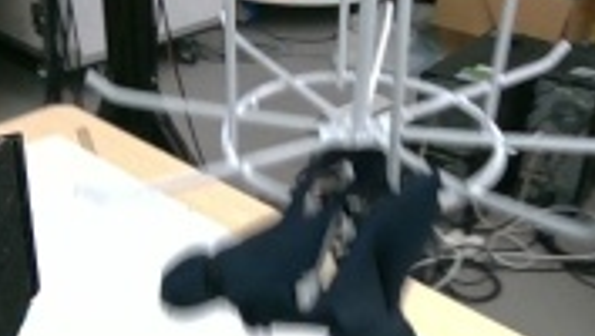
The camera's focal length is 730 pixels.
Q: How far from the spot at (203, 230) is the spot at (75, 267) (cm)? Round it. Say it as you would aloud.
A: Ten centimetres.
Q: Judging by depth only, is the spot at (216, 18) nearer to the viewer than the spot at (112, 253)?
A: No.
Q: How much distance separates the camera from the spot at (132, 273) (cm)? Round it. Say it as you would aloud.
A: Fifty-two centimetres.
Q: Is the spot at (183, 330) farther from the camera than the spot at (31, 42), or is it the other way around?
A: The spot at (31, 42).
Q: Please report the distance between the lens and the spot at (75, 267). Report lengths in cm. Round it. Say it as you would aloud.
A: Fifty-two centimetres.
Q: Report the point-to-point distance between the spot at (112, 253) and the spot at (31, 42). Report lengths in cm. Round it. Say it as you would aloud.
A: Two hundred six centimetres.
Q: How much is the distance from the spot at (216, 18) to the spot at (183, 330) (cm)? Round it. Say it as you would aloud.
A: Two hundred forty-three centimetres.
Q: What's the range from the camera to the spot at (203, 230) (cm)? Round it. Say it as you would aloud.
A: Fifty-seven centimetres.
